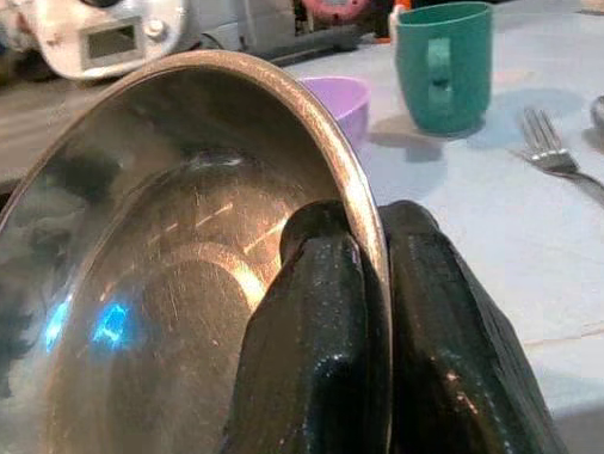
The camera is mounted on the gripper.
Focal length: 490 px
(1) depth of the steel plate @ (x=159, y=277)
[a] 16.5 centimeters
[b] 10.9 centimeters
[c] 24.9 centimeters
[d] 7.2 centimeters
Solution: [a] 16.5 centimeters
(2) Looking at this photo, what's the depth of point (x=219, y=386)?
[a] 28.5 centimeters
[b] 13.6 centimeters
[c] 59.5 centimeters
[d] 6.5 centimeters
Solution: [b] 13.6 centimeters
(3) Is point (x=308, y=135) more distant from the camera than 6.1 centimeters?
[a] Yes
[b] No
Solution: [a] Yes
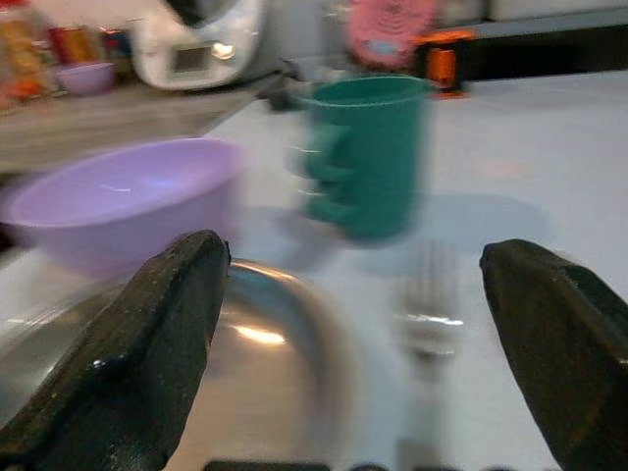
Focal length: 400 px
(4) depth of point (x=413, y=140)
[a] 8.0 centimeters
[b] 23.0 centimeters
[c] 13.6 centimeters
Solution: [b] 23.0 centimeters
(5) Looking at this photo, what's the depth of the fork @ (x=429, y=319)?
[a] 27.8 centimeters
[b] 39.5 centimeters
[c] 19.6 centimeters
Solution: [c] 19.6 centimeters
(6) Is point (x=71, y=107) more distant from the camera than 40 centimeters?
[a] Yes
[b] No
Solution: [a] Yes
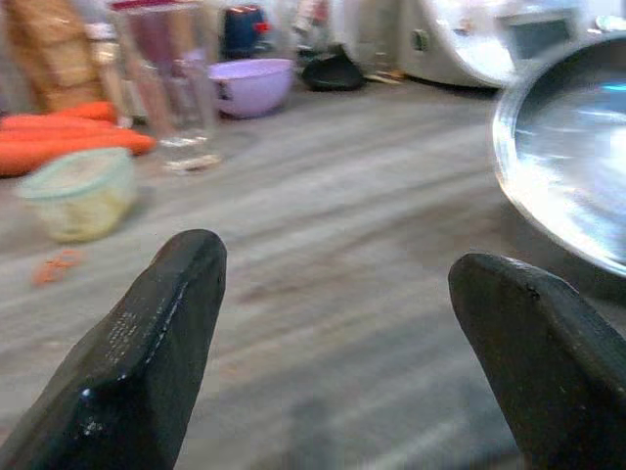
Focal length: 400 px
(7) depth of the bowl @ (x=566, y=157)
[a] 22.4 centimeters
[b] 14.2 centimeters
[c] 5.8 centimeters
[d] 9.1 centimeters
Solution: [a] 22.4 centimeters
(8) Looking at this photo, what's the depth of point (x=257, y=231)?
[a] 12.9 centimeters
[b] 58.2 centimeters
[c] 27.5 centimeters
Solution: [c] 27.5 centimeters
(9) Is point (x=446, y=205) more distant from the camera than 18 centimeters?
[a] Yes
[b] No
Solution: [a] Yes
